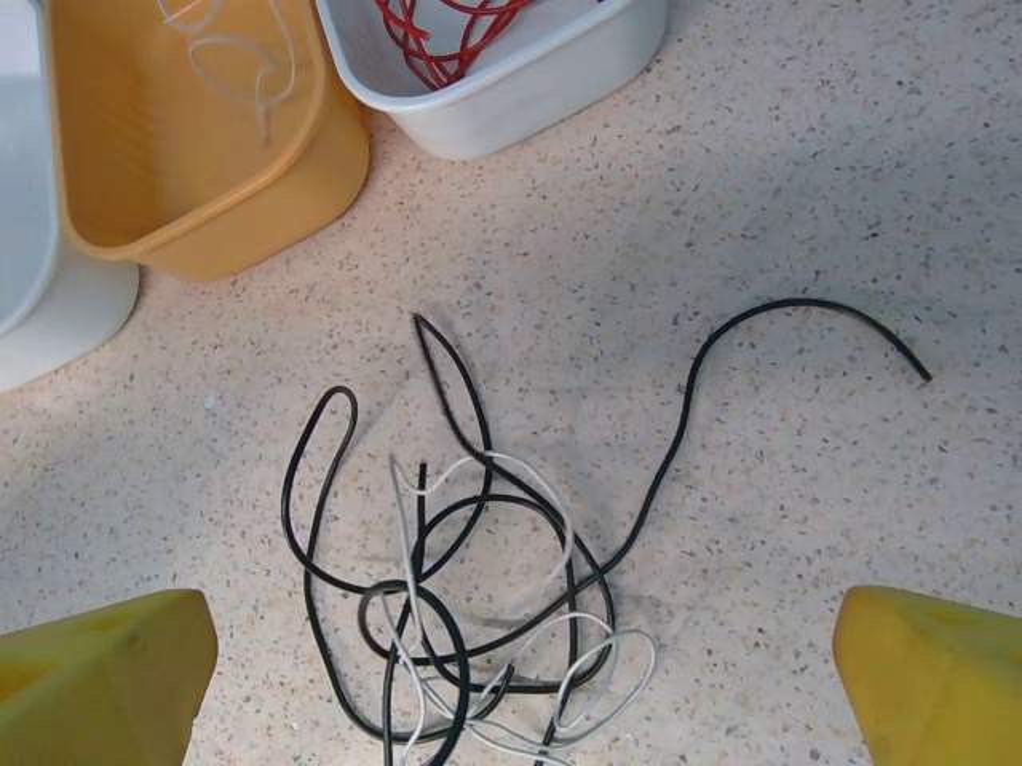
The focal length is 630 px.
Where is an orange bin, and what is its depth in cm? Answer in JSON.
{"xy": [186, 184], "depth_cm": 38.7}
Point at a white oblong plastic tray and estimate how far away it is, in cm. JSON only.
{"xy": [566, 55], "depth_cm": 26.5}
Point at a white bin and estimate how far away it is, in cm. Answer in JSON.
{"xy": [66, 302], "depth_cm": 33.3}
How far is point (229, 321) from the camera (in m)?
0.357
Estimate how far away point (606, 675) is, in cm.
25.1
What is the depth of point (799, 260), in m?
0.266
